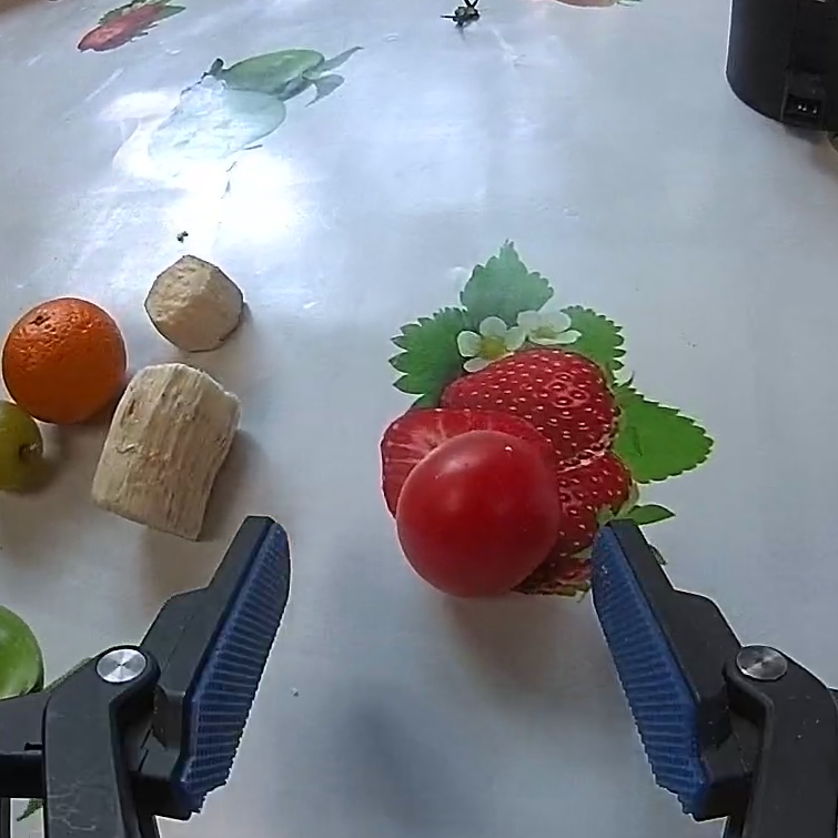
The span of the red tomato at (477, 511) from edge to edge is 3.2 centimeters.
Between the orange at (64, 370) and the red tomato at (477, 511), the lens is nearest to the red tomato.
